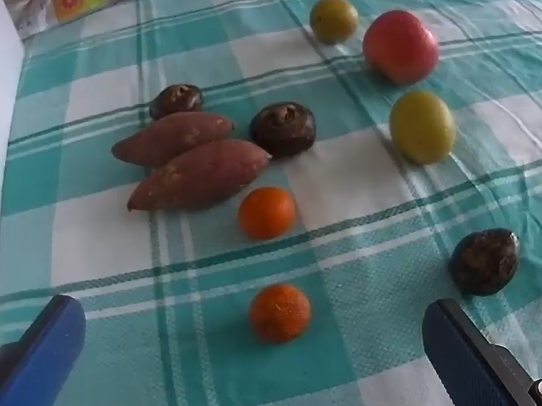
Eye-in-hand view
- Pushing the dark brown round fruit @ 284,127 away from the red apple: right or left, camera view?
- Left
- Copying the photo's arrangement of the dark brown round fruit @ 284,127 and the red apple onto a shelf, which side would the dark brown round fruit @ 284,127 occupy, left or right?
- Left
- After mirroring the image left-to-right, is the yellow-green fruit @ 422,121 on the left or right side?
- Left
